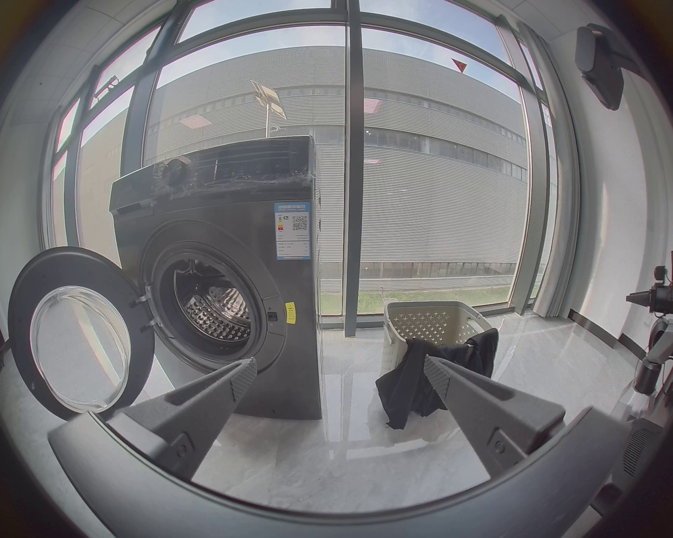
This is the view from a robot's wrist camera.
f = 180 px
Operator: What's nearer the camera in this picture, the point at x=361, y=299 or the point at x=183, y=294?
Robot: The point at x=183, y=294.
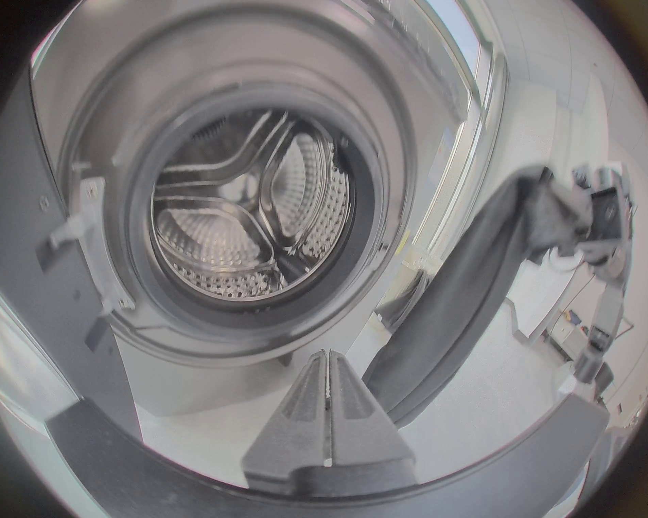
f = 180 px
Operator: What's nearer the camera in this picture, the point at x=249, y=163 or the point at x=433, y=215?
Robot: The point at x=249, y=163.
